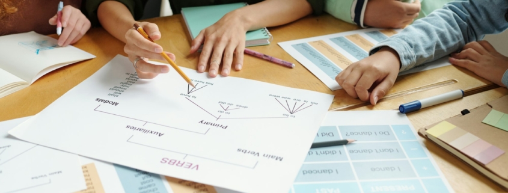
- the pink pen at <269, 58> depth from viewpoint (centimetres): 78.0
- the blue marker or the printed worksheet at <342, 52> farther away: printed worksheet
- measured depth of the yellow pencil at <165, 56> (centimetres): 68.6
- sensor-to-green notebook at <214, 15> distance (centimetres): 89.9
